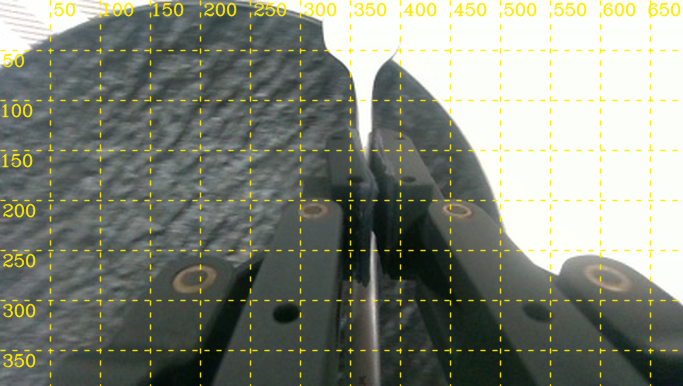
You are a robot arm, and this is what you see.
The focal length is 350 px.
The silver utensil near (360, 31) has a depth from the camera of 11.3 centimetres.
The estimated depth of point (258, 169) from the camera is 13.2 centimetres.
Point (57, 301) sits 12.5 centimetres from the camera.
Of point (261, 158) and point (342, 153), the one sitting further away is point (261, 158).
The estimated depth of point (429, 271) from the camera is 8.3 centimetres.
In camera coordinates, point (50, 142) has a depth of 11.9 centimetres.
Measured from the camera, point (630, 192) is 15.9 centimetres away.
